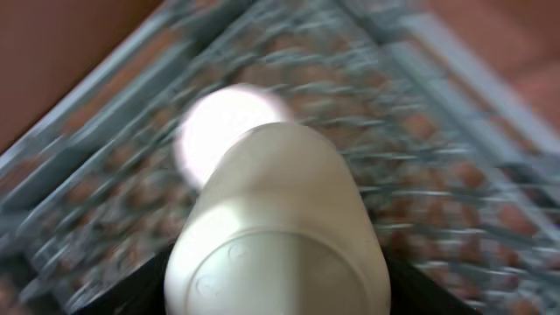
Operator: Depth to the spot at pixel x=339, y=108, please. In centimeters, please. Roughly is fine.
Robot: about 33 centimetres
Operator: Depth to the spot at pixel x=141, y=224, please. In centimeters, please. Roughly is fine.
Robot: about 34 centimetres
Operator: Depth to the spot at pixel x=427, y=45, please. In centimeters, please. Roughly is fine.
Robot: about 24 centimetres
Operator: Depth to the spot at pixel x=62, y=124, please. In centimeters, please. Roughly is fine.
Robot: about 28 centimetres
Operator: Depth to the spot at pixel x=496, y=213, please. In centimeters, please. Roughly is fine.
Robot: about 30 centimetres
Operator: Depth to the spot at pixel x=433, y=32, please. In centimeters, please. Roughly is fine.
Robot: about 24 centimetres
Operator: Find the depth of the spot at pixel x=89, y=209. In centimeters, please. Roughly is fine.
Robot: about 35 centimetres
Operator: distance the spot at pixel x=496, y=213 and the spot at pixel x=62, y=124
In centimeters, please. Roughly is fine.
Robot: about 46 centimetres
